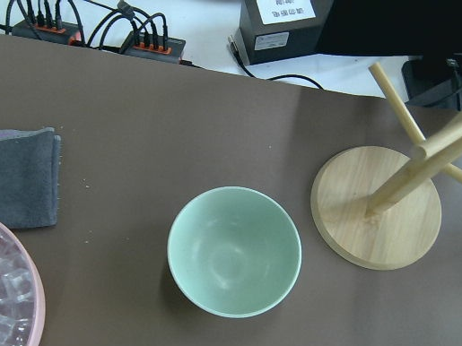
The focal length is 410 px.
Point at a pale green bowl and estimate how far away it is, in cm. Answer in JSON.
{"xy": [234, 252], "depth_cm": 46.1}
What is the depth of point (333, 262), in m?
0.47
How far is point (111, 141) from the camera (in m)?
0.51
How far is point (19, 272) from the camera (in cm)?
38.2
